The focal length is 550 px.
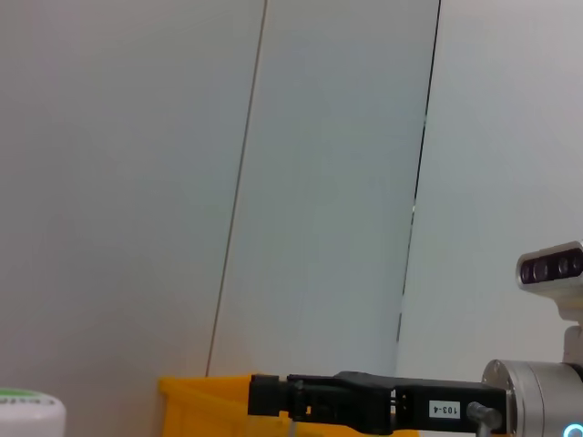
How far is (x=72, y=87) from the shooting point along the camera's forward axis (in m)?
0.431

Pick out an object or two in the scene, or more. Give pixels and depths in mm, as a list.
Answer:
- yellow trash can [205, 401]: 467 mm

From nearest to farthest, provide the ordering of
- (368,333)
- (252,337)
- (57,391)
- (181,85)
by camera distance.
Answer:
(57,391) → (181,85) → (252,337) → (368,333)

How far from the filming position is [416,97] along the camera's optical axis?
2.855ft

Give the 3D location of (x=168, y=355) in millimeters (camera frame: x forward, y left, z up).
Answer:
(511, 107, -124)

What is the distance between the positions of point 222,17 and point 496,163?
0.466 m

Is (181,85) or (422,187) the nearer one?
(181,85)

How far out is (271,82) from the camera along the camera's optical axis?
0.606 m

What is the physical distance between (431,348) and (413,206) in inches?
8.63

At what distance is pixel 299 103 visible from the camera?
0.643m

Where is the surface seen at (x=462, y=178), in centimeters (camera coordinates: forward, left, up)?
(83.8, -26.6, 6.3)

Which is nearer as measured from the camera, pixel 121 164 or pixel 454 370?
pixel 121 164

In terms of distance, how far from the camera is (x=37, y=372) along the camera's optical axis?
41.9cm

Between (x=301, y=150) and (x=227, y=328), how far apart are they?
22.4 centimetres

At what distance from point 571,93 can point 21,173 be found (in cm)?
69.7

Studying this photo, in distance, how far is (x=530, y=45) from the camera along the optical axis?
808 mm

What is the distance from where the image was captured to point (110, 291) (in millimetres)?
463

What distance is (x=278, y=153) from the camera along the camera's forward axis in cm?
61.8
